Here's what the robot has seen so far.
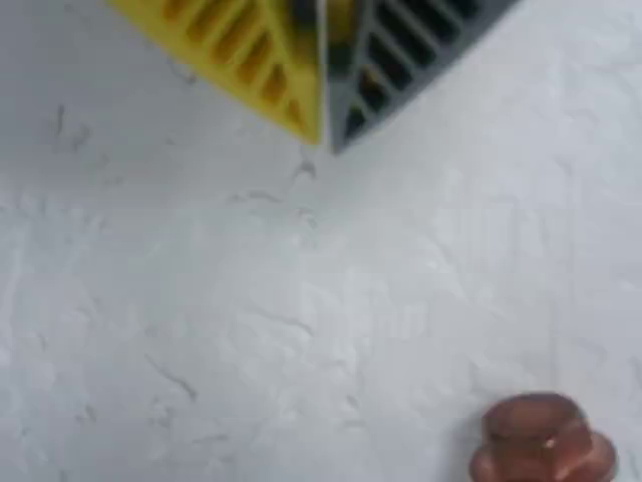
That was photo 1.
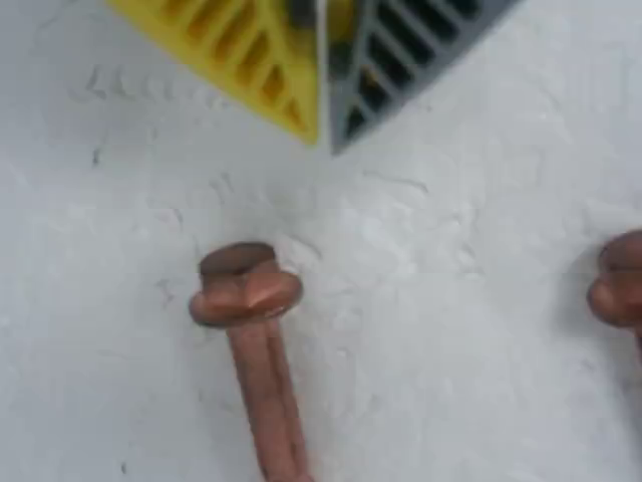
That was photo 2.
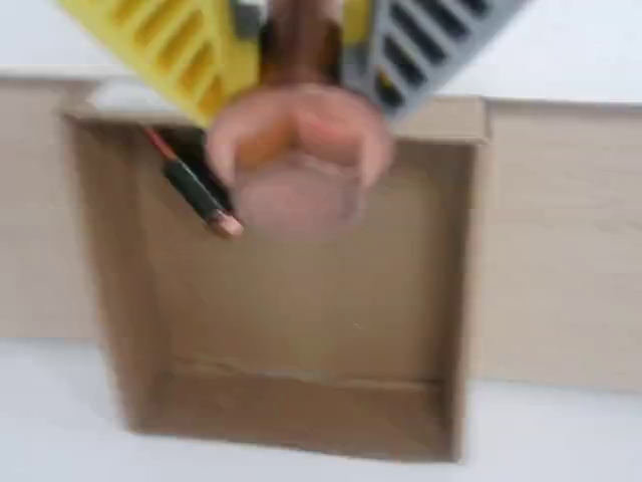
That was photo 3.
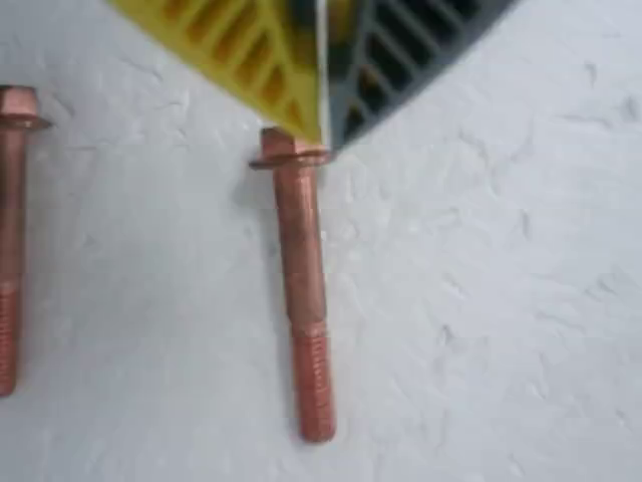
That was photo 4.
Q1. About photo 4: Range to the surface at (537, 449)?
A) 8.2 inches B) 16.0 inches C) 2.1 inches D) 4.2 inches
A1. A) 8.2 inches

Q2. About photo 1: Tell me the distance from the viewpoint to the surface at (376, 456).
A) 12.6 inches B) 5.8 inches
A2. B) 5.8 inches

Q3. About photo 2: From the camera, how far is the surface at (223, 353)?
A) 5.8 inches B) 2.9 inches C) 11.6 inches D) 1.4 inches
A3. A) 5.8 inches

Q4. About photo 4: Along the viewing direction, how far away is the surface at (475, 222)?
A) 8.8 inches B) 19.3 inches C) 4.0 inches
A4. A) 8.8 inches

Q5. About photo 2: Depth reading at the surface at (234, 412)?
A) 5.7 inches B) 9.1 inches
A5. A) 5.7 inches

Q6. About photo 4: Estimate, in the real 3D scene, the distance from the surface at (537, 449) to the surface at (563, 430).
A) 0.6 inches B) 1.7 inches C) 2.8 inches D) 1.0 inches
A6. A) 0.6 inches

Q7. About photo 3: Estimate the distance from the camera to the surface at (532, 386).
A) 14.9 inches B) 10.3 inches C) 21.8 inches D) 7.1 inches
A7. A) 14.9 inches

